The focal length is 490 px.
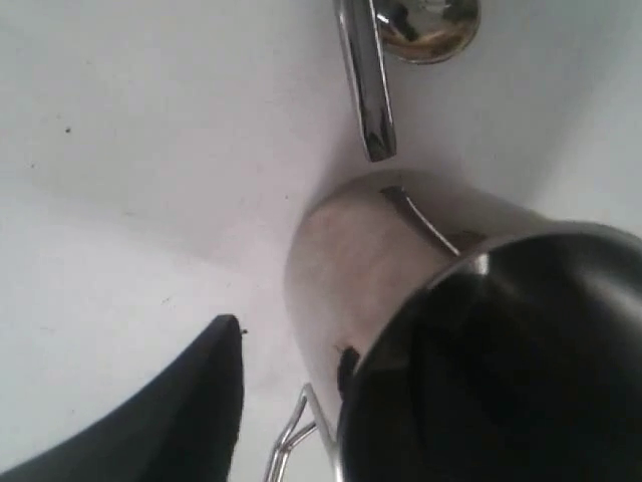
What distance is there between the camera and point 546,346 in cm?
14.0

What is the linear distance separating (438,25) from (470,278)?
0.260 feet

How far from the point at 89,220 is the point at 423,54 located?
109 mm

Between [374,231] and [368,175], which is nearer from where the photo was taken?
[374,231]

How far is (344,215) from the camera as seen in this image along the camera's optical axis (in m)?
0.137

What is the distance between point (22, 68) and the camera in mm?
127

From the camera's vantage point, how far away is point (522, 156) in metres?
0.167

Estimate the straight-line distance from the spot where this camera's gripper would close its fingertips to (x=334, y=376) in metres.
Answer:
0.025

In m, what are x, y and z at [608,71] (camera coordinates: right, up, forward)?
(0.097, 0.049, 0.167)

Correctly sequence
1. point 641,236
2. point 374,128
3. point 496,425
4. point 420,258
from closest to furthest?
point 496,425, point 420,258, point 374,128, point 641,236

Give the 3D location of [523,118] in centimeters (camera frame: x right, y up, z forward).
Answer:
(6.7, 3.3, 16.4)

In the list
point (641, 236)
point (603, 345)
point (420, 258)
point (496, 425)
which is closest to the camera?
point (496, 425)

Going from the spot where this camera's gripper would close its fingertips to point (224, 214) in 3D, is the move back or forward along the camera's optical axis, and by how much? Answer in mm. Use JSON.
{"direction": "forward", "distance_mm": 28}

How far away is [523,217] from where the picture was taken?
171 mm

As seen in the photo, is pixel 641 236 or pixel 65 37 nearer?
pixel 65 37

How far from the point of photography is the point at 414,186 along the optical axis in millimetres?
158

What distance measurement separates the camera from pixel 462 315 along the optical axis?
163mm

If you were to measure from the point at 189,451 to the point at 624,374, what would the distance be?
0.345ft

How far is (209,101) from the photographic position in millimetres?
139

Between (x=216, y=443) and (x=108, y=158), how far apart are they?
0.272 feet

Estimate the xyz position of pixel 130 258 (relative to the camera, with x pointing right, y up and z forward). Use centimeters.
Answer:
(-5.5, -1.2, 14.5)

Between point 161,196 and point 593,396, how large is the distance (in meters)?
0.127

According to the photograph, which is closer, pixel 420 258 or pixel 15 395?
pixel 420 258

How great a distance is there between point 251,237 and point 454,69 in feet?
0.268

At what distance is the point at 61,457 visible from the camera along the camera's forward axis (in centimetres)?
6.3

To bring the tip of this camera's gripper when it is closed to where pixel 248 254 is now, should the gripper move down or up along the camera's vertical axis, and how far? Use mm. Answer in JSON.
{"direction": "up", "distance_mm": 21}

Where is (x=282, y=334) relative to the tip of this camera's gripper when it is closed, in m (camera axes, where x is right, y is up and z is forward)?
(-0.014, -0.006, 0.042)
